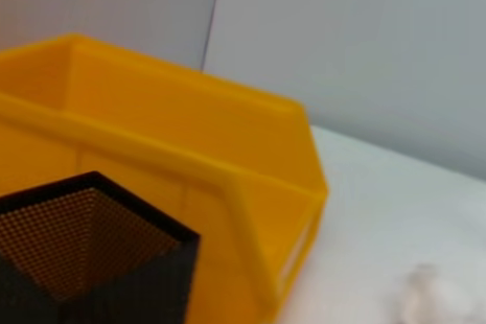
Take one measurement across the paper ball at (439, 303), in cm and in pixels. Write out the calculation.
Physical span ≈ 5.4 cm
Endpoints: (399, 303), (481, 303)
Span in pixels = 481 - 399 = 82 px
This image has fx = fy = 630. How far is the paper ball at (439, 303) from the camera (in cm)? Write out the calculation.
Depth = focal length × physical span / span in pixels = 630 × 5.4 / 82 = 41.5 cm
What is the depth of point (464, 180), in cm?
71.8
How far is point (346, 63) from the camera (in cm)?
77.7
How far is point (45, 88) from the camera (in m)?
0.45
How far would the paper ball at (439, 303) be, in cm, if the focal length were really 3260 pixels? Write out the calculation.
Depth = focal length × physical span / span in pixels = 3260 × 5.4 / 82 = 214.7 cm
